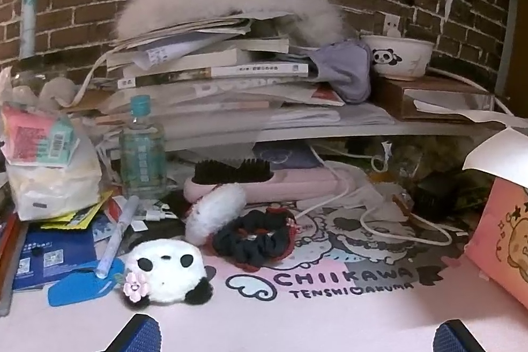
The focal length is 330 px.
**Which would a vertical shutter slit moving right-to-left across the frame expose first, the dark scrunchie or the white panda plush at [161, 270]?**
the dark scrunchie

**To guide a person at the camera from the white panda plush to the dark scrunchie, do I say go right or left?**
right

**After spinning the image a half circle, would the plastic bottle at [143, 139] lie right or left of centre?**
right

